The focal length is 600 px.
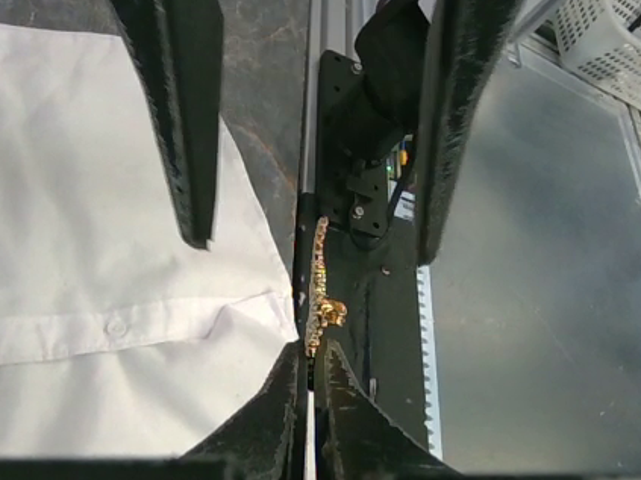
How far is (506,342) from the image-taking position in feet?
1.783

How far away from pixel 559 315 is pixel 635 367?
11.4 cm

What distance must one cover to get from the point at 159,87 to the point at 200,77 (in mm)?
17

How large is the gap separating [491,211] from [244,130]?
0.278 metres

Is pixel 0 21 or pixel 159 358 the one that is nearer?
pixel 159 358

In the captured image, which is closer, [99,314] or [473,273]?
[99,314]

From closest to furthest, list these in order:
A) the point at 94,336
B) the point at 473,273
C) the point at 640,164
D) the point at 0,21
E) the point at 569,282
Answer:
the point at 94,336 < the point at 0,21 < the point at 473,273 < the point at 569,282 < the point at 640,164

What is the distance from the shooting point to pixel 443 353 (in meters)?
0.497

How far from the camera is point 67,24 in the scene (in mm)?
459

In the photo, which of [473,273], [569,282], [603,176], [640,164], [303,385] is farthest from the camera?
[640,164]

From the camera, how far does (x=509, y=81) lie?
77.1 centimetres

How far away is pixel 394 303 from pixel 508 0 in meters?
0.394

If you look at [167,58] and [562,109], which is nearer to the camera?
[167,58]

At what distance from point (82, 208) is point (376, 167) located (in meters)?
0.260

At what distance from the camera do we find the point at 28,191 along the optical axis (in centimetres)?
37.9

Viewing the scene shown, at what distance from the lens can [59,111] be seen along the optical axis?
0.418m

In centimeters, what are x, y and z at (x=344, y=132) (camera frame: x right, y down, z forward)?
(2.1, -9.2, 51.9)

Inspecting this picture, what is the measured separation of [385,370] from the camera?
45.7 cm

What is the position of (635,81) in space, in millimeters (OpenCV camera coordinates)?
(453, -228, 863)

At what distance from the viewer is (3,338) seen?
32.8 centimetres

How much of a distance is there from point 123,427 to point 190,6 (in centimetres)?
27.7

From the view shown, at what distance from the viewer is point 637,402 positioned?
601 millimetres

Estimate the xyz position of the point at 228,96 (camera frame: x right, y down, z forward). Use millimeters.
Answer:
(-78, -121, 510)
